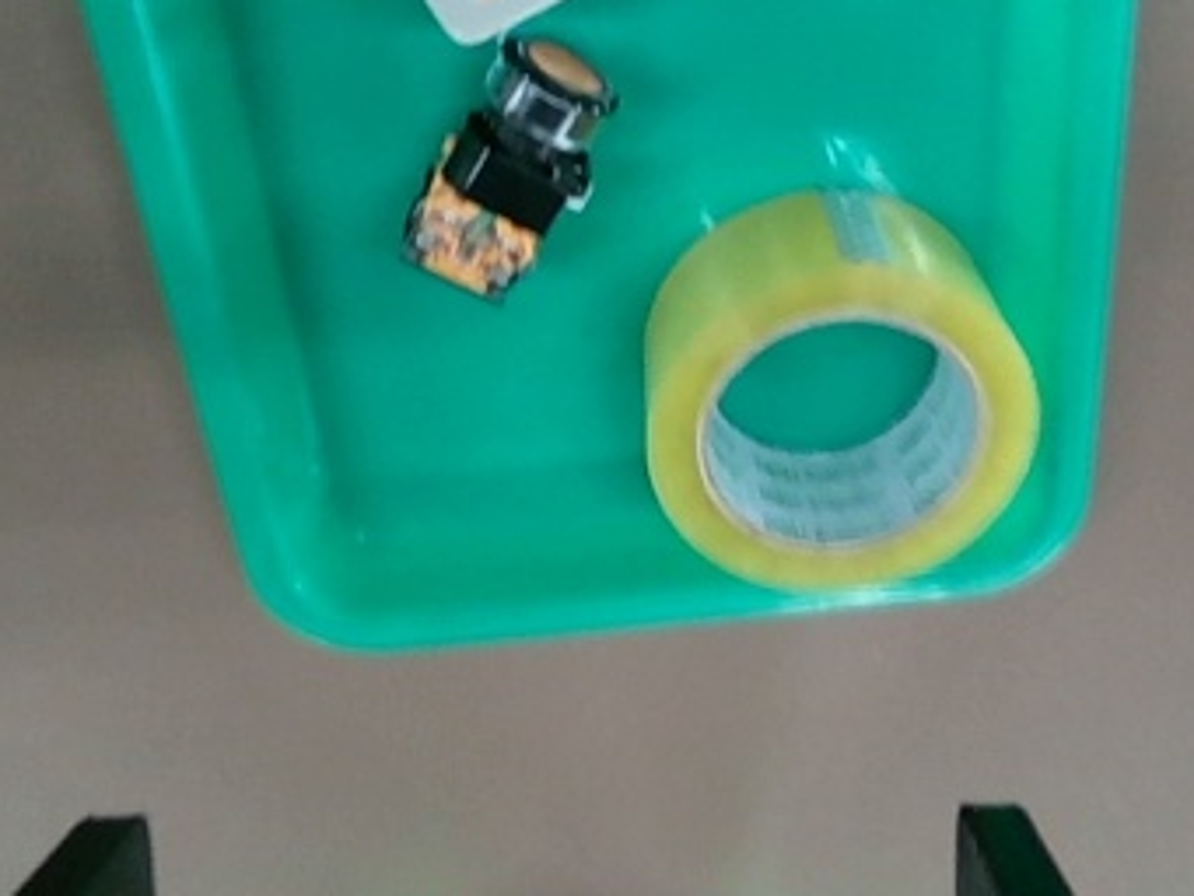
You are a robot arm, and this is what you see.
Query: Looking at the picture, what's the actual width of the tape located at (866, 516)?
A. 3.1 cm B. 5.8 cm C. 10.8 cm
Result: C. 10.8 cm
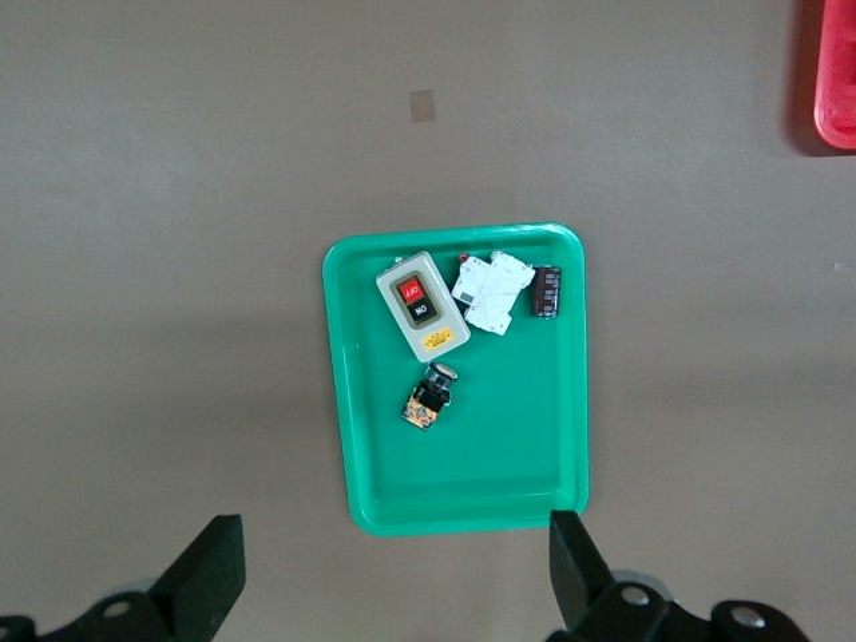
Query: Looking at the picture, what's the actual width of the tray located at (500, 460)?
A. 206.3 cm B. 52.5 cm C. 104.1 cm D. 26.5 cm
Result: D. 26.5 cm
